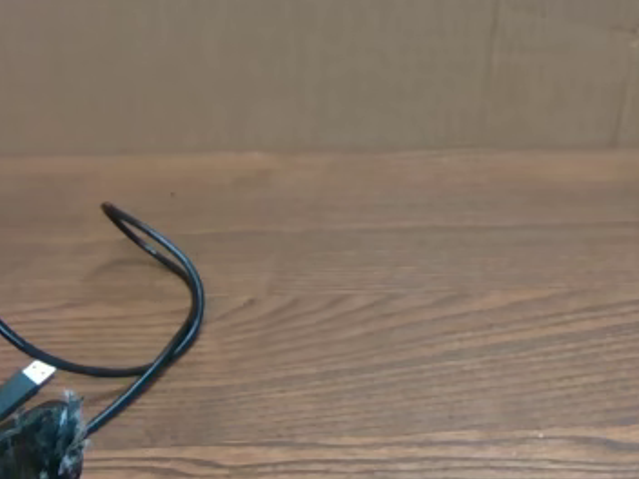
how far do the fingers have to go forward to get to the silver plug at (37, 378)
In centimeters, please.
Around 18.3 cm forward.

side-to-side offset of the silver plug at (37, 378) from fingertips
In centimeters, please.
18.7 cm to the left.

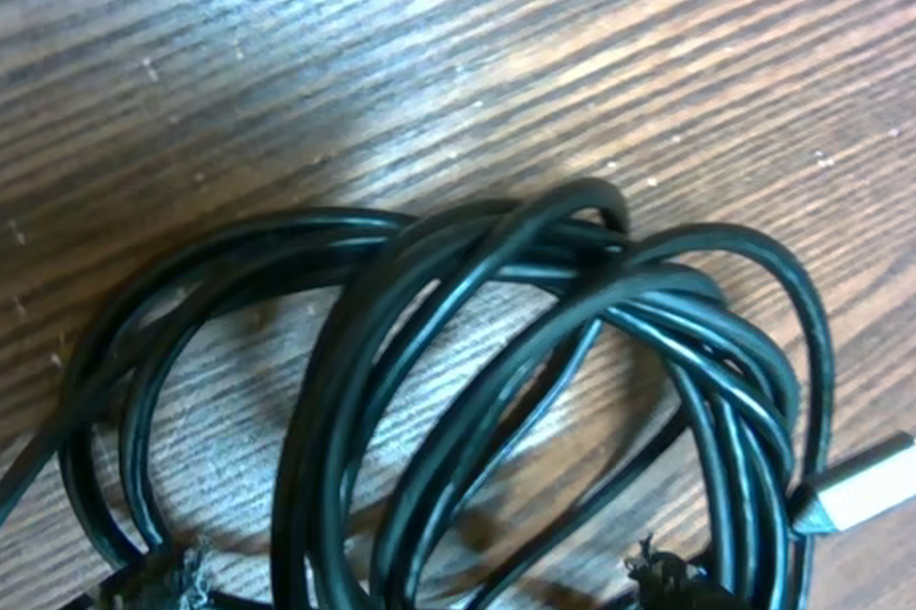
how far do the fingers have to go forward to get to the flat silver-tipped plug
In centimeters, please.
Around 2.5 cm forward.

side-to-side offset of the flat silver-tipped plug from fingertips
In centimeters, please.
8.6 cm to the right.

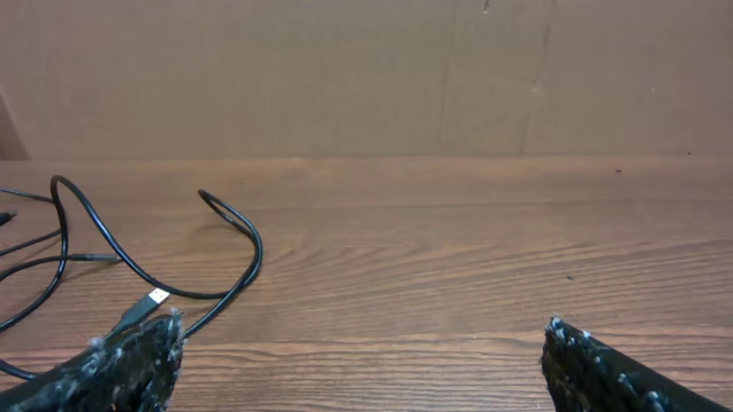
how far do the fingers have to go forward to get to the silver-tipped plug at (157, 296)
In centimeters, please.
Around 18.8 cm forward.

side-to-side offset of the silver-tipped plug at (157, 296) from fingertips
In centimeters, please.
18.6 cm to the left.

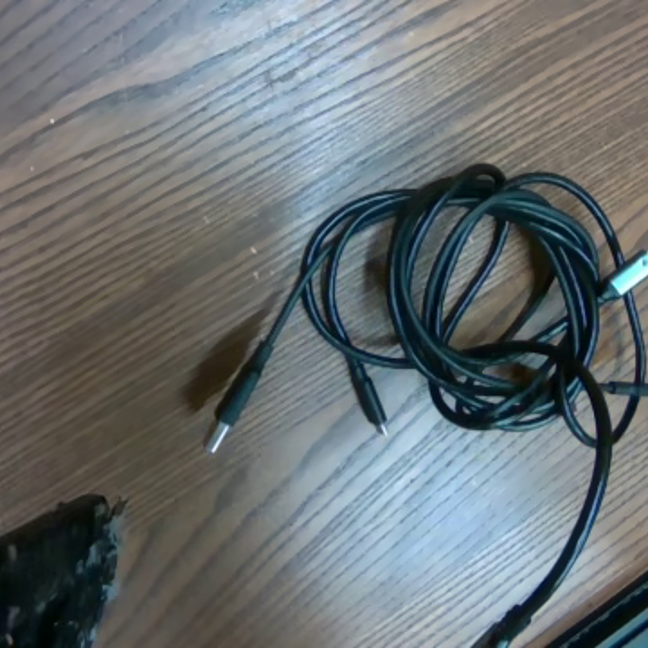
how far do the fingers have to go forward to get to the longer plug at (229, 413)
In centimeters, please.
Around 12.9 cm forward.

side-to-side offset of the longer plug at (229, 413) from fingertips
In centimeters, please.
7.2 cm to the left.

